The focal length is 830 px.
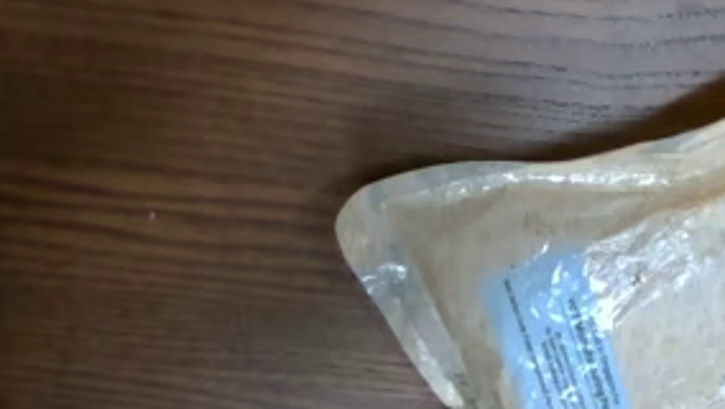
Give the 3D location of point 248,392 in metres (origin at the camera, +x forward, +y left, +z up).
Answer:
(0.303, 0.038, -0.066)

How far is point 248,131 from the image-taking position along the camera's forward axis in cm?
28.4

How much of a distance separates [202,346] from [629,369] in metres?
0.146

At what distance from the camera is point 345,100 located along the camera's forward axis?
0.280 metres

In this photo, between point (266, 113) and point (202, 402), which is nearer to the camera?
point (266, 113)

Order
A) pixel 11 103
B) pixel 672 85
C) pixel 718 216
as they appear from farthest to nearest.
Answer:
pixel 11 103 > pixel 672 85 > pixel 718 216

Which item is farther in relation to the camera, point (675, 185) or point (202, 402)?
point (202, 402)

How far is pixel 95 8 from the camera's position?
28.1 centimetres

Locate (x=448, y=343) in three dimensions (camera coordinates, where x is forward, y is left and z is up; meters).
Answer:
(0.265, -0.028, -0.045)

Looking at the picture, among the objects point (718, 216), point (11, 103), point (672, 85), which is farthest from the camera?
point (11, 103)

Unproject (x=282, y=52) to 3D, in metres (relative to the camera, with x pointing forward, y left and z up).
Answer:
(0.278, 0.024, 0.048)

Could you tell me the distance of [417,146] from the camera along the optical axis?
0.920 ft

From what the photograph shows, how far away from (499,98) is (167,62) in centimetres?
10.6

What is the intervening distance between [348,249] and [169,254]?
6.9 centimetres

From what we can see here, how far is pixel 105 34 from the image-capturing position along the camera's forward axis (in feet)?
0.926

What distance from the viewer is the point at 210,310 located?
0.976ft

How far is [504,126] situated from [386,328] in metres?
0.081

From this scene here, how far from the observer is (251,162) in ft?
0.939

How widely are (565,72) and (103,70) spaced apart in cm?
14.7

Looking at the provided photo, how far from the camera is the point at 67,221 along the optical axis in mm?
295

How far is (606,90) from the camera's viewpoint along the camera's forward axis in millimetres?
271

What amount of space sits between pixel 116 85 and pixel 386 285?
107 mm

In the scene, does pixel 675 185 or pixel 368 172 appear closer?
pixel 675 185
